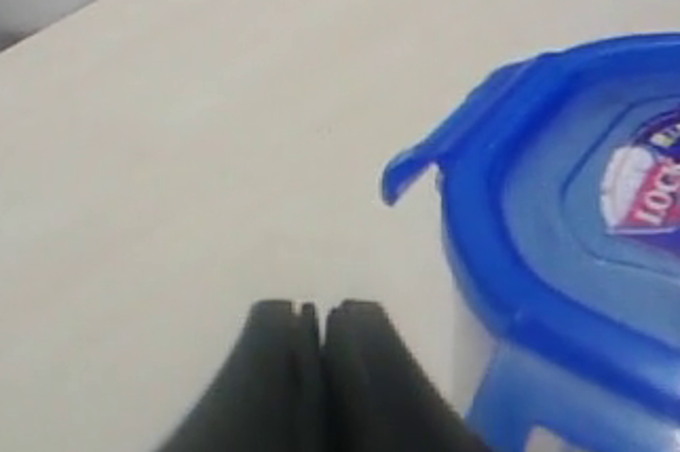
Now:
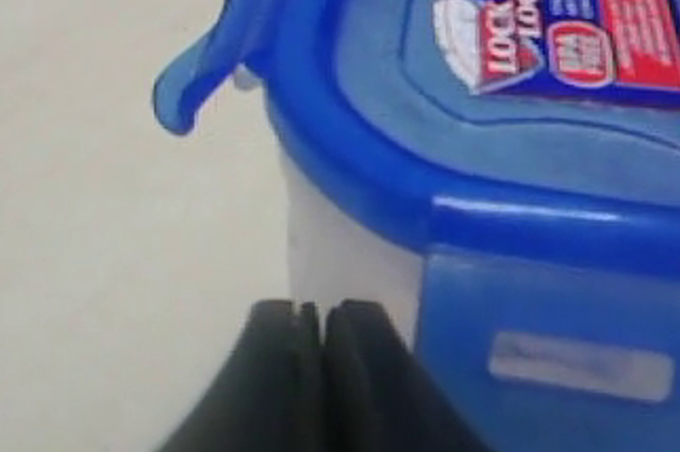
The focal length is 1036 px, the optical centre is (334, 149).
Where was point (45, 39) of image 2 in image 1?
[205, 141]
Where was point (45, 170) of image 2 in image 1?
[204, 272]
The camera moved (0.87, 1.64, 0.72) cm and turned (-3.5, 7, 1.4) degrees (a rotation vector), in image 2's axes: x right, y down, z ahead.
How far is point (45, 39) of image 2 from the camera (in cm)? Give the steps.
Same point in image 1: (205, 141)
Lens distortion: small
Corrected for the turn = (205, 141) rotated by (3.5, -7, -1.4) degrees = (72, 81)
Parallax in y = 81 - 39 = 42 px
Pixels from centre = 81 - 149 = -68 px
Depth = (focal length * move down - pixels from centre * move ahead) / parallax = (1036 * 1.64 - (-68) * 0.72) / 42 = (1699.04 - (-48.96)) / 42 = 1748 / 42 = 41.6 cm
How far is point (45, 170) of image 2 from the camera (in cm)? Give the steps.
Same point in image 1: (204, 272)
Lens distortion: small
Corrected for the turn = (204, 272) rotated by (3.5, -7, -1.4) degrees = (76, 215)
Parallax in y = 215 - 170 = 45 px
Pixels from centre = 215 - 149 = 66 px
Depth = (focal length * move down - pixels from centre * move ahead) / parallax = (1036 * 1.64 - 66 * 0.72) / 45 = (1699.04 - 47.52) / 45 = 1651.52 / 45 = 36.7 cm
